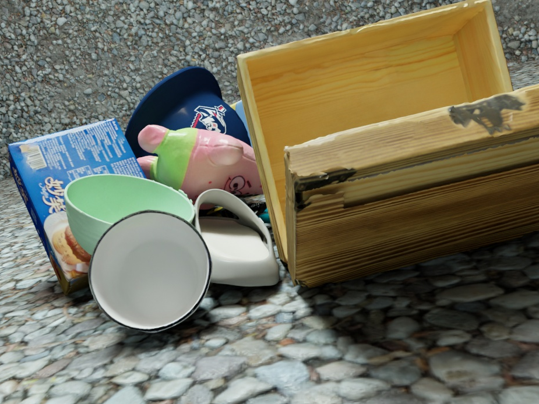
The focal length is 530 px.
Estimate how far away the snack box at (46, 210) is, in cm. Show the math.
Opposite edges: (19, 141), (83, 287)
Actual span ≈ 21.6 cm
Span in pixels = sqrt((83 - 19)^2 + (287 - 141)^2) = 159 px
Distance = focal length * actual span / span in pixels = 530 * 21.6 / 159 = 72.0 cm
